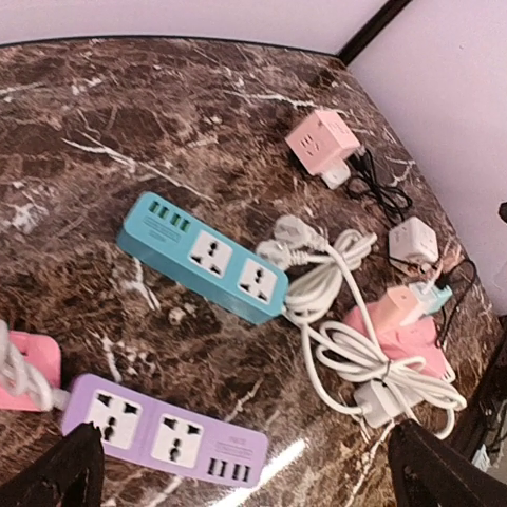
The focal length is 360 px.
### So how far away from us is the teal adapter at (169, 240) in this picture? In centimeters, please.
Around 30.0 centimeters.

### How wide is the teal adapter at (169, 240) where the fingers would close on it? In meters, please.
It measures about 0.056 meters.

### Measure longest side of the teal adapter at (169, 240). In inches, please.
Roughly 6.2 inches at its longest.

